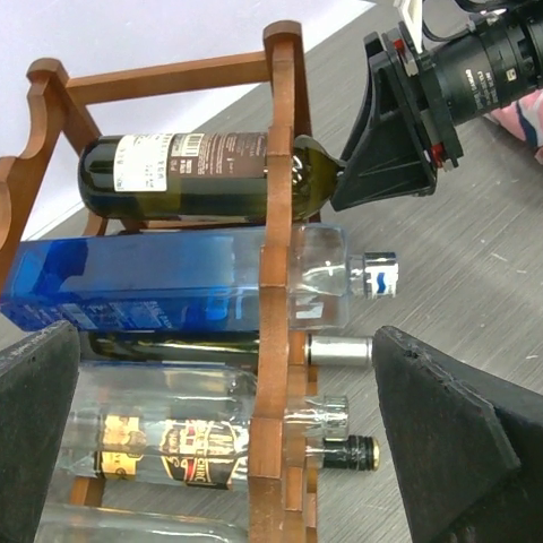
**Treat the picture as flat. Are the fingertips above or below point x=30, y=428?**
above

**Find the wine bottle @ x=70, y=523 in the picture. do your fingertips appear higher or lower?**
higher

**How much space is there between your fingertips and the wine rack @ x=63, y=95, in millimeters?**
359

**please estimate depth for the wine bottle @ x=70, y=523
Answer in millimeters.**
338

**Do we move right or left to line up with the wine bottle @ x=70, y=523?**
left

